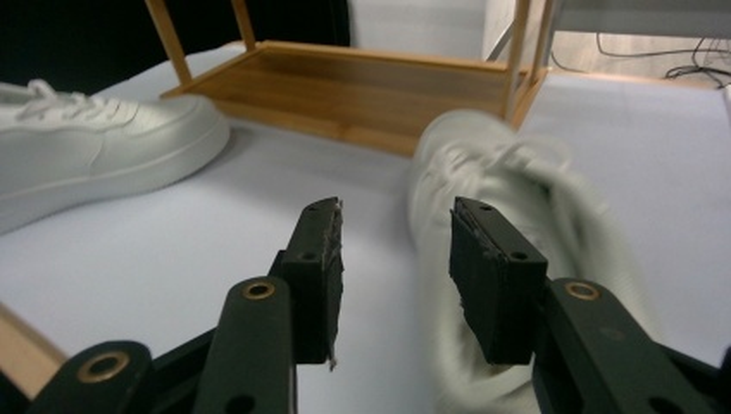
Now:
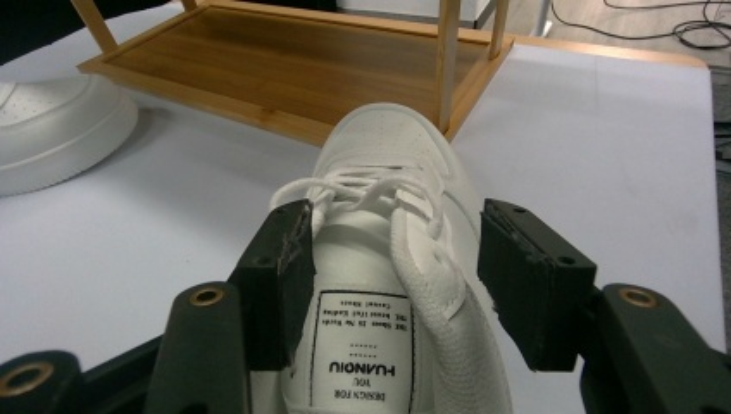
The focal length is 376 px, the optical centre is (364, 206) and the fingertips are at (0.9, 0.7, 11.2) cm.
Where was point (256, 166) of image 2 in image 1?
[341, 170]
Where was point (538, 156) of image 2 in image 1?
[587, 158]
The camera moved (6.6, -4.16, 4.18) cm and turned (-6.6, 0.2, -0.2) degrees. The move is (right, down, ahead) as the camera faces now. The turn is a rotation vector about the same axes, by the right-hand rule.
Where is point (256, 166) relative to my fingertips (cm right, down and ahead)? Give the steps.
In image 1: (341, 170)
Lens distortion: small
With the camera's turn undone = (341, 170) rotated by (6.6, -0.2, 0.2) degrees = (339, 126)
Disparity in x = 339 - 256 = 83 px
Pixels from centre = 339 - 364 = -25 px
Depth = (focal length · move right - pixels from centre · move ahead) / disparity = (376 · 6.6 - (-25) · 4.18) / 83 = (2481.6 - (-104.5)) / 83 = 2586.1 / 83 = 31.2 cm
Right of the camera = (x - centre x) · depth / focal length = (256 - 364) · 31.2 / 376 = -9.0 cm
Down from the camera = (y - centre y) · depth / focal length = (166 - 206) · 31.2 / 376 = -3.3 cm
Offset = (right, down, depth) - fingertips = (-9.0, -3.3, 31.2) - (0.9, 0.7, 11.2) = (-9.9, -4.0, 20.0) cm
Between the fingers? no
